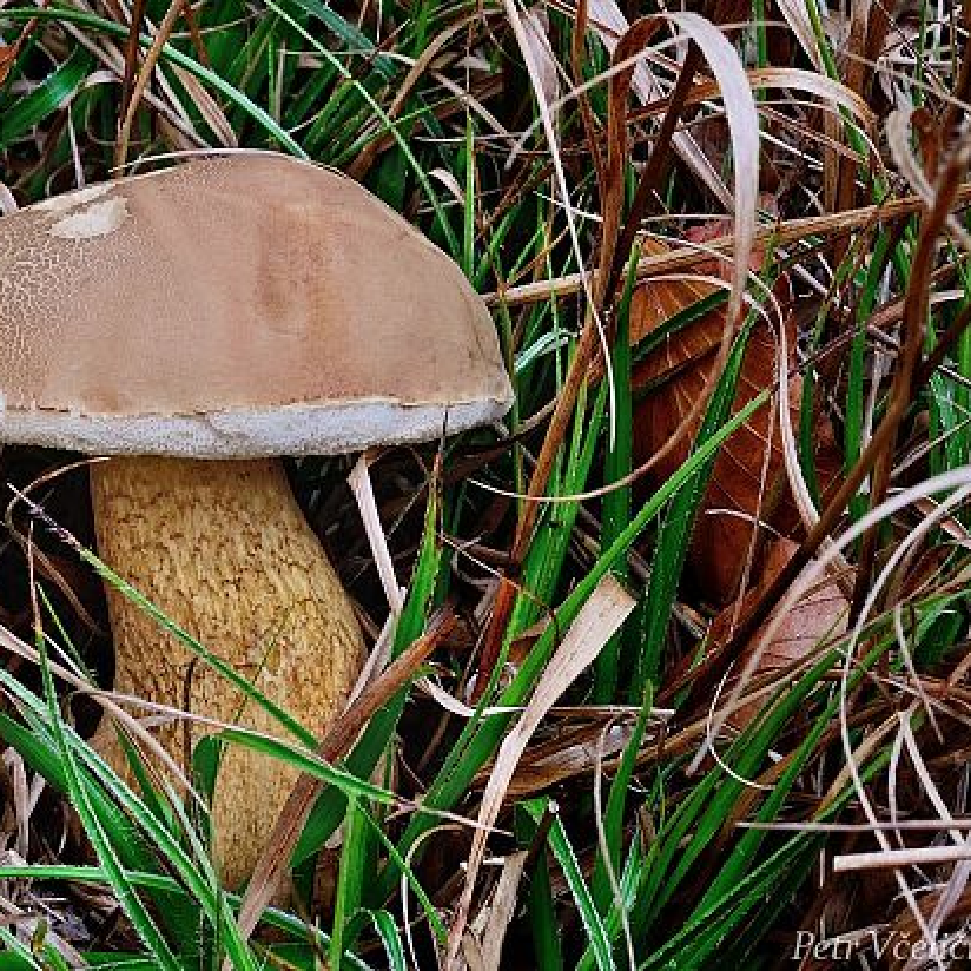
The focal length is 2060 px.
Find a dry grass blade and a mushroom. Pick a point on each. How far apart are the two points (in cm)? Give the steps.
Dry grass blade: at (314, 788), depth ≈ 30.1 cm
Mushroom: at (203, 415), depth ≈ 30.1 cm
Offset in the image plane ≈ 5.7 cm
Depth offset = 30.1 - 30.1 = 0.0 cm
Straight-line distance = √(offset in the image plane² + depth offset²) = √(5.7² + 0.0²) = 5.7 cm
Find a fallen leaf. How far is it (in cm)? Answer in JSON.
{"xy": [743, 453], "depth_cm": 35.1}
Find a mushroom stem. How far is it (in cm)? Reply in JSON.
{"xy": [232, 609], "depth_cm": 34.3}
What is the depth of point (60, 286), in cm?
31.2
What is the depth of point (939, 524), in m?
0.324
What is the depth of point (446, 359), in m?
0.319
